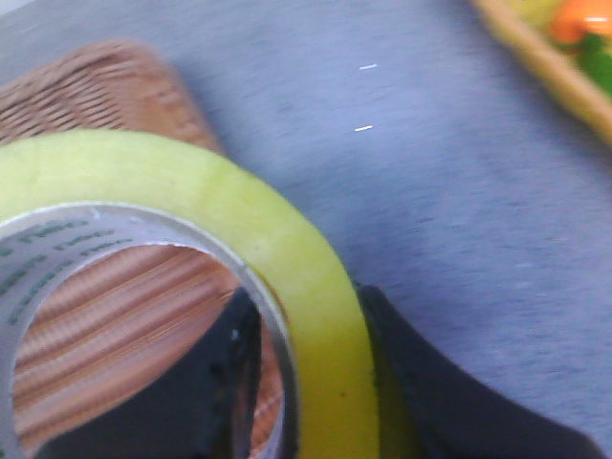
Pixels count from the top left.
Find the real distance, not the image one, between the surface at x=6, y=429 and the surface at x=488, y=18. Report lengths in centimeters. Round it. About 30 centimeters, straight-line.
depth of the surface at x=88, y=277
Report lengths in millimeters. 297 millimeters or so.
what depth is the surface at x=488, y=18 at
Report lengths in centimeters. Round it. Estimated at 28 centimeters.
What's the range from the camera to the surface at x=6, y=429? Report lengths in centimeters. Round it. Estimated at 13 centimeters.
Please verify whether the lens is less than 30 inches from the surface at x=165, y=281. Yes.
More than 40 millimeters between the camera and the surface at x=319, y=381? Yes.
